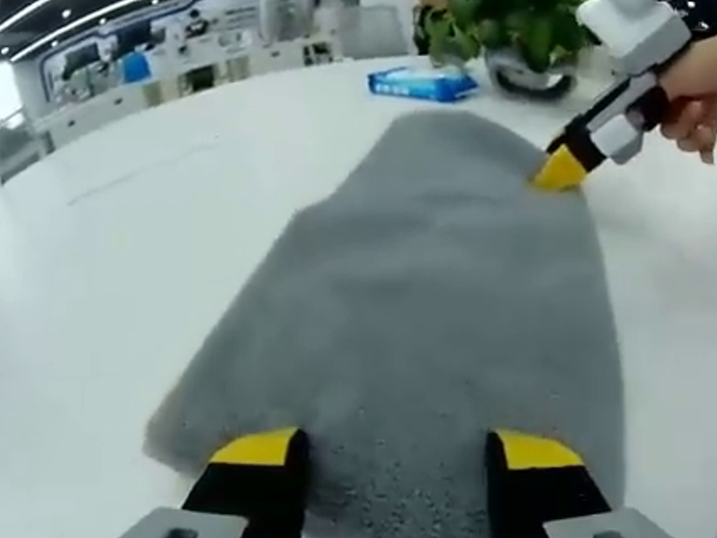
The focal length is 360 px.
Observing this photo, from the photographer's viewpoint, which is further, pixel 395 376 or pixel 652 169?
pixel 652 169

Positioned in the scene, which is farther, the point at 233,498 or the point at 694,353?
the point at 694,353

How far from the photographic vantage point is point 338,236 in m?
0.216

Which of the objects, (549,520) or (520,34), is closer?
(549,520)

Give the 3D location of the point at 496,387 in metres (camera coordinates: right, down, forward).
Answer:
(0.055, 0.047, 0.130)

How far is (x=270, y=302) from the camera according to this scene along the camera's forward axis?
18.1 centimetres

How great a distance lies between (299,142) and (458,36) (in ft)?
1.314

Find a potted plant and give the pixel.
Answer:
[522, 4]

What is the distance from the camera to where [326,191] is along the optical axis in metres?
0.283

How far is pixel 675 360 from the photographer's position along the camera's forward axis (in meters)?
0.129

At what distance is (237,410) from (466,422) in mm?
92

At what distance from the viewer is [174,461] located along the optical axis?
0.391ft

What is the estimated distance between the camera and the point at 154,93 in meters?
2.278

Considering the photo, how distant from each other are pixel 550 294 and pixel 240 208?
9.14 inches

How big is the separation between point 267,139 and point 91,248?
0.244 meters

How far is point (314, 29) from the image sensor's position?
2784 millimetres

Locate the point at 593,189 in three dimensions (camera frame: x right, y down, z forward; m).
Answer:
(0.215, -0.077, 0.275)

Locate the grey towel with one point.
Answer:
[429, 316]

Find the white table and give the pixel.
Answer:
(58,316)

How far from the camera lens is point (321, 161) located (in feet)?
1.100
